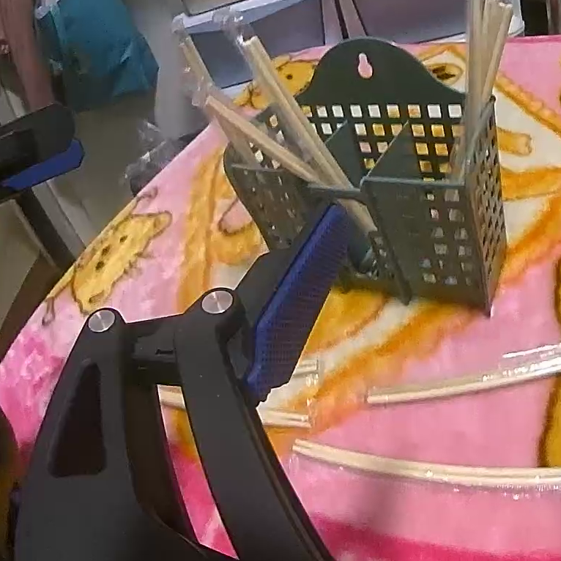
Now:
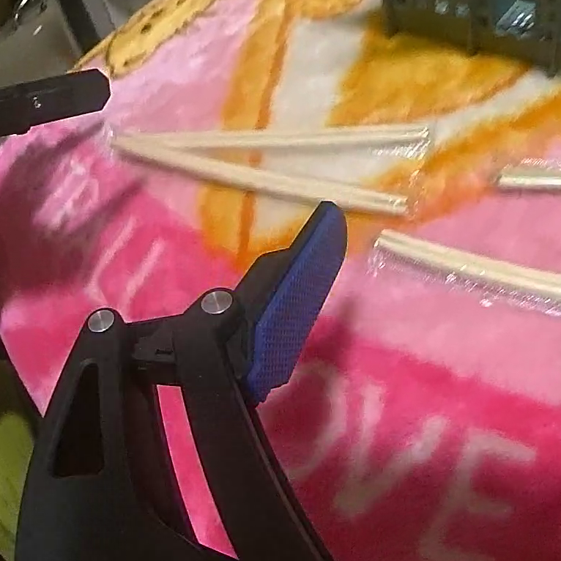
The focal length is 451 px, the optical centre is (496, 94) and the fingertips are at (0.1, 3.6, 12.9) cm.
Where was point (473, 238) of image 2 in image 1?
[356, 441]
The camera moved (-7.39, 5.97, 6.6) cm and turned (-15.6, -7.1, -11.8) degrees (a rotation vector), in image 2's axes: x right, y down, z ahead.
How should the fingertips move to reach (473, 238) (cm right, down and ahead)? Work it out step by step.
Match in image 1: (356, 441)
Lens distortion: too large to triangulate
Depth by eye ≈ 17.0 cm
Right of the camera ≈ -0.9 cm
Down from the camera ≈ 5.6 cm
Offset = (right, down, depth) − fingertips = (-0.9, 5.6, 17.0) − (0.1, 3.6, 12.9) = (-1.0, 2.0, 4.1) cm
Between the fingers? no
